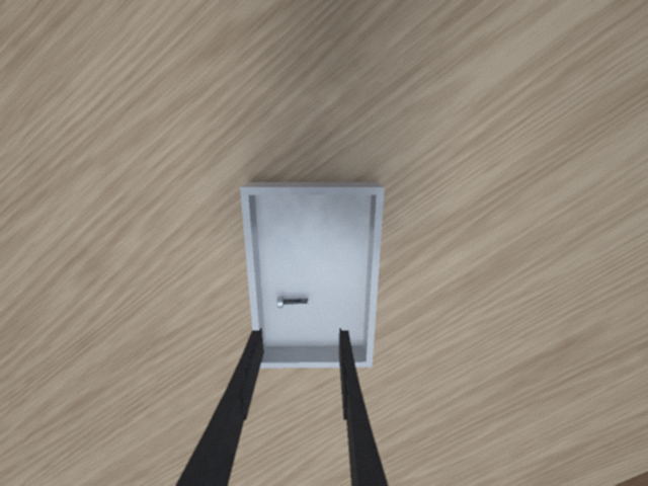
Operator: Where along the depth axis is the bolt at (290, 301), counting from the camera (mm)?
Robot: 241 millimetres
Operator: How far is the bolt at (290, 301) away from the tray at (314, 267) (mm)?
Robot: 33 millimetres
Operator: Which is closer to where the photo was taken from, the tray at (314, 267) or the spot at (316, 402)?
Robot: the tray at (314, 267)
